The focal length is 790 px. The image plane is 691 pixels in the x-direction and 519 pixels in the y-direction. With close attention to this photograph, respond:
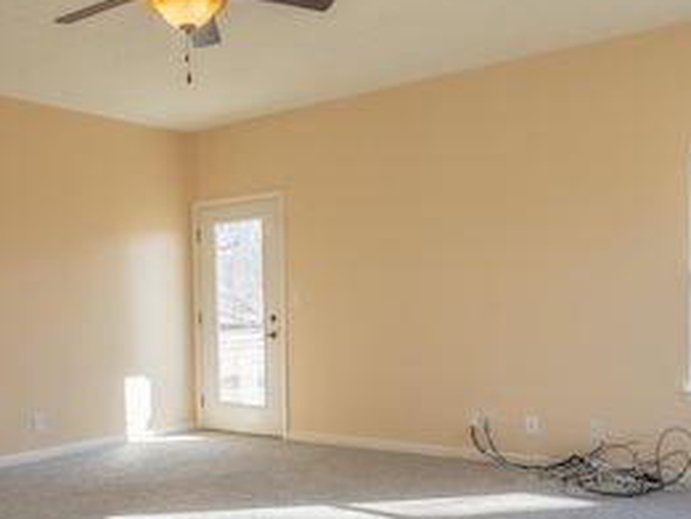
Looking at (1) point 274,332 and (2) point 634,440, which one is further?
(1) point 274,332

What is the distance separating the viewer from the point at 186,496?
4531 millimetres

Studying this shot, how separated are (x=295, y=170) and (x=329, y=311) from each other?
3.86 ft

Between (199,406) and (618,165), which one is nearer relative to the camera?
(618,165)

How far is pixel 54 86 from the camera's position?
545 cm

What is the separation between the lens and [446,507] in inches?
172

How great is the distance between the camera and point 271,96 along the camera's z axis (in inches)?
244

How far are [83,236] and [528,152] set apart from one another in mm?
3333

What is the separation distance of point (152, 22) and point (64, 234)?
2223mm

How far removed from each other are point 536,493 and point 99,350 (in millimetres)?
3486

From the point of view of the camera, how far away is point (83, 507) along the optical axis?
4248 mm

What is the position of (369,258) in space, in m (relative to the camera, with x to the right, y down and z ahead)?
(0.15, 0.01, 6.21)

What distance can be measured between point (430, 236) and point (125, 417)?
286 centimetres

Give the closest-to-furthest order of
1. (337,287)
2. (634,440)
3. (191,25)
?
(191,25), (634,440), (337,287)

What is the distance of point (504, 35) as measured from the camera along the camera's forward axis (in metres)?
5.17

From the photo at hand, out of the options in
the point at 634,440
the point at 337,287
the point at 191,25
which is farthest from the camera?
the point at 337,287

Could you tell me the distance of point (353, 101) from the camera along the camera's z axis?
632cm

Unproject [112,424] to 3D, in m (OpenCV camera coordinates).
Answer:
(-1.93, 1.37, 6.23)

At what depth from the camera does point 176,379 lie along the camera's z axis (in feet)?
22.5

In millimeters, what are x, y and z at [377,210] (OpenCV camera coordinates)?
(199, -345, 6187)

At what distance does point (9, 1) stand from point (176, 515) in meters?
2.82

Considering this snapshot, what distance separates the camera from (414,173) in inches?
238

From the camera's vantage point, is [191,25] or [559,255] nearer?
[191,25]
